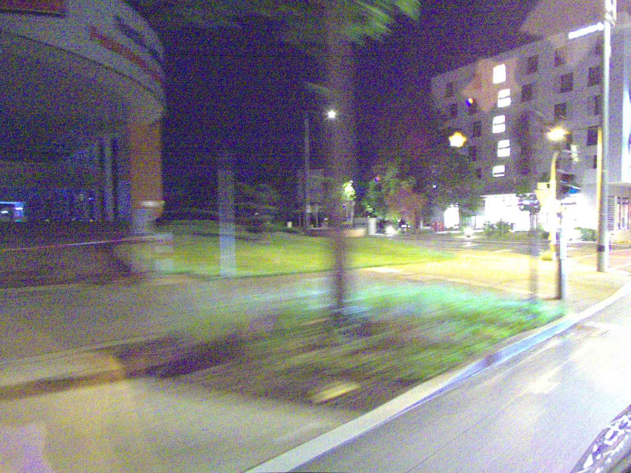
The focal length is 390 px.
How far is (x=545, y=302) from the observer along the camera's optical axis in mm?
7163

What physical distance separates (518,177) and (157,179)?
4013 cm

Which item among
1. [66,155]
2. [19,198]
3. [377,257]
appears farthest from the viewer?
[19,198]

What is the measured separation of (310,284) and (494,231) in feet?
114

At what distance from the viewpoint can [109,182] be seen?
4704 cm

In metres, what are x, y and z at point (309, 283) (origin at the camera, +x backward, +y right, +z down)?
(-5.39, -0.09, 0.62)

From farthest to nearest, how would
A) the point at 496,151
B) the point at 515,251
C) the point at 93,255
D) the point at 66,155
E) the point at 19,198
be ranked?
the point at 19,198 → the point at 66,155 → the point at 496,151 → the point at 515,251 → the point at 93,255

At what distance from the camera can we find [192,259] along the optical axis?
11110 millimetres

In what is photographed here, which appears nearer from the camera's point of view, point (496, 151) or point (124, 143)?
point (124, 143)

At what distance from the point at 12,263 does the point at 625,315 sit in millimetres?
13482

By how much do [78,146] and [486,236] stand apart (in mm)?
51476

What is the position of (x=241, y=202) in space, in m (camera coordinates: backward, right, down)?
(-20.85, -3.97, -1.77)

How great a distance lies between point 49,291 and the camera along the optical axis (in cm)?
694

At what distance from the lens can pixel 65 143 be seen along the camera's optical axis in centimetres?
4979

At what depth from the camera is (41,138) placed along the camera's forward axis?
46835 mm

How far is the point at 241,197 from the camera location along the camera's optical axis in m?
20.9

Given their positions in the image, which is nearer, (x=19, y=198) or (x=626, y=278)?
(x=626, y=278)

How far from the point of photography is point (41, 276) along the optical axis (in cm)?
826

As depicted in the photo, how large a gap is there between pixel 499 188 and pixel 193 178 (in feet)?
185

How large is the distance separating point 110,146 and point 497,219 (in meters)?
44.7

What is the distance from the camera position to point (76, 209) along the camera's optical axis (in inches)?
2218

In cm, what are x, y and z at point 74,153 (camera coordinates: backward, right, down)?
(-5593, -3513, -1165)

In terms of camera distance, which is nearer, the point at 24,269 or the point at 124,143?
the point at 24,269
